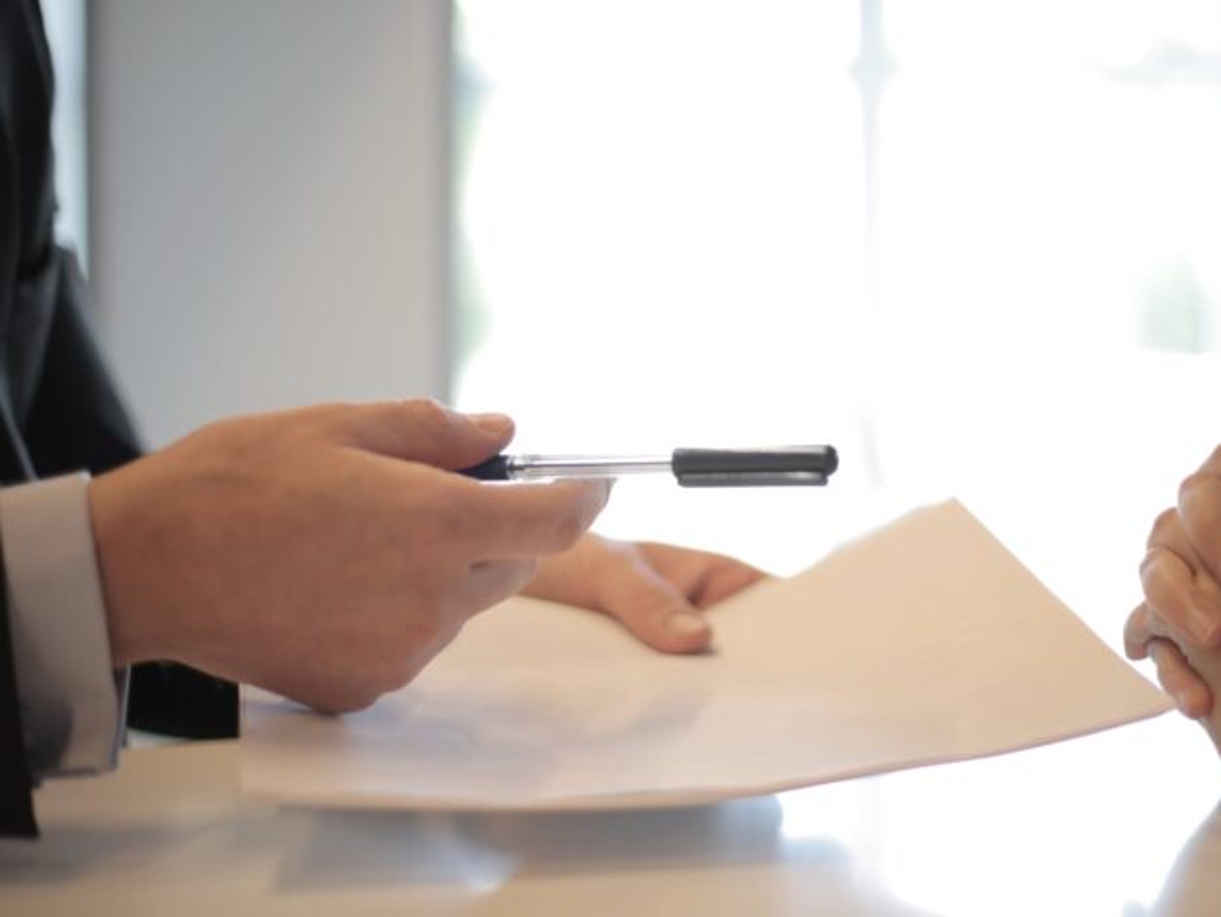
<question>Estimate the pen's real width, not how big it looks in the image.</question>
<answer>A grasp on the pen requires a jaw opening of about 0.011 m.</answer>
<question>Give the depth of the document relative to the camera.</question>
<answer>The photo places the document at a depth of 0.629 m.</answer>
